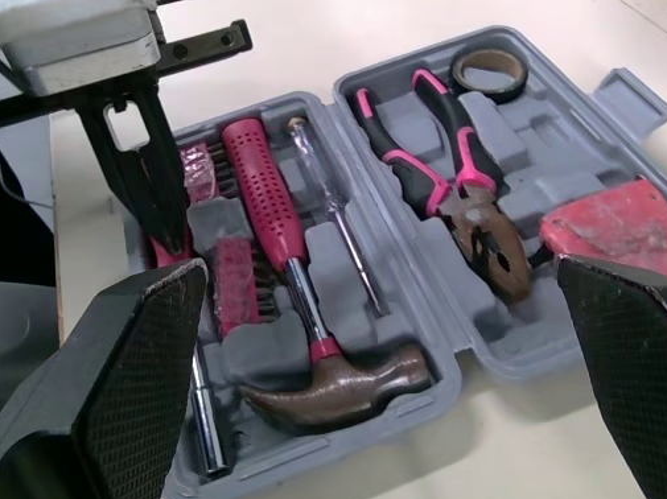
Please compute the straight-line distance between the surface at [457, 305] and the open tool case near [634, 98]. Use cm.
14.3 centimetres
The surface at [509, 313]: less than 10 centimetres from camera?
Nope
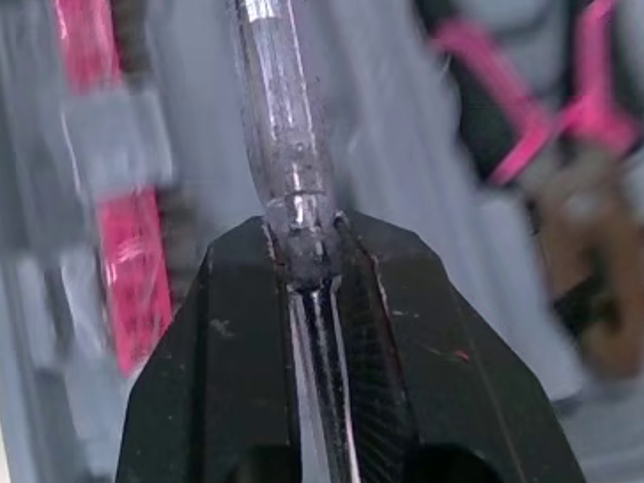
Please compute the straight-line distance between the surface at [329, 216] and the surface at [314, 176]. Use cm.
0.6 centimetres
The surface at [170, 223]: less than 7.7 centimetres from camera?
Nope
